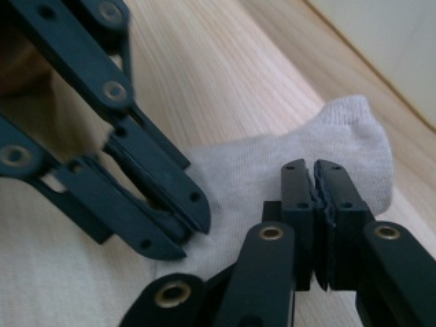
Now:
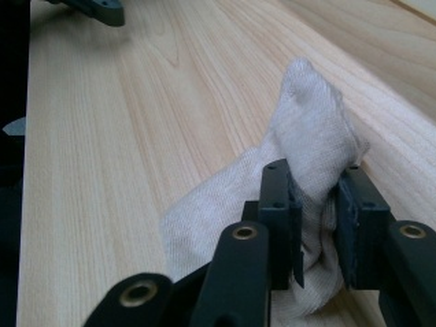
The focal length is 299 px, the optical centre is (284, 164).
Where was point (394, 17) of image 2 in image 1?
[337, 49]
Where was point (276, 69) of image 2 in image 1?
[226, 61]
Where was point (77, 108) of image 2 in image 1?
out of view
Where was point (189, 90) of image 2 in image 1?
hidden
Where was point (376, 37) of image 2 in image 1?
[322, 61]
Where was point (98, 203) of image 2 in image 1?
out of view
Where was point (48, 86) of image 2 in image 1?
out of view
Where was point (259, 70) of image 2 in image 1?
[208, 58]
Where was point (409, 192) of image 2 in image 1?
hidden
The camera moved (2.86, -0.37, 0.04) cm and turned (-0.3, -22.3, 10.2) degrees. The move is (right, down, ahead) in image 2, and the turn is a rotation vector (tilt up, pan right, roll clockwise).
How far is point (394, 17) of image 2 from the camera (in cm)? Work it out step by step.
Match in image 1: (337, 49)
Lens distortion: small
Without the rotation = (337, 49) rotated by (0.3, 22.3, -10.2) degrees = (446, 10)
Shift in x = 446 - 394 = 52 px
Pixels from centre = 446 - 284 = 162 px
Depth = (focal length × move right - pixels from centre × move ahead) / shift = (299 × 2.86 - 162 × 0.04) / 52 = (855.14 - 6.48) / 52 = 848.66 / 52 = 16.3 cm
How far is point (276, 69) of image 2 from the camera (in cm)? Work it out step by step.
Match in image 1: (226, 61)
Lens distortion: small
Without the rotation = (226, 61) rotated by (0.3, 22.3, -10.2) degrees = (326, 62)
Shift in x = 326 - 276 = 50 px
Pixels from centre = 326 - 284 = 42 px
Depth = (focal length × move right - pixels from centre × move ahead) / shift = (299 × 2.86 - 42 × 0.04) / 50 = (855.14 - 1.68) / 50 = 853.46 / 50 = 17.1 cm
